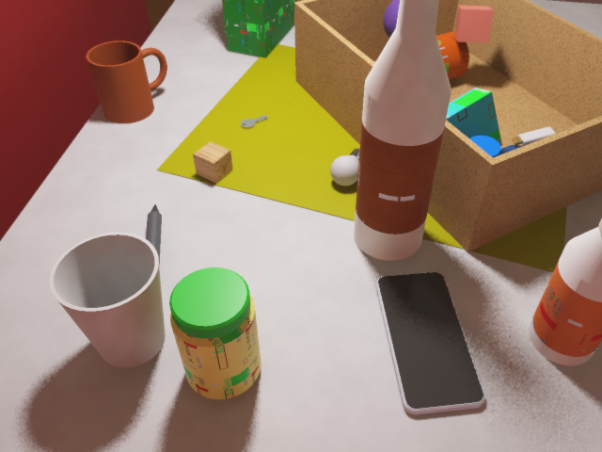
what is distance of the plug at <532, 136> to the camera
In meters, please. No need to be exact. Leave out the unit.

0.67

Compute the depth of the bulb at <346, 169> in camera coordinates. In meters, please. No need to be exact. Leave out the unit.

0.65

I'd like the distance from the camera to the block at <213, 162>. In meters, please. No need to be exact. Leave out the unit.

0.66

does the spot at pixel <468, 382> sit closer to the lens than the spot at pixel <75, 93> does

Yep.

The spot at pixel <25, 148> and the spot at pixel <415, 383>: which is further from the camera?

spot at pixel <25, 148>

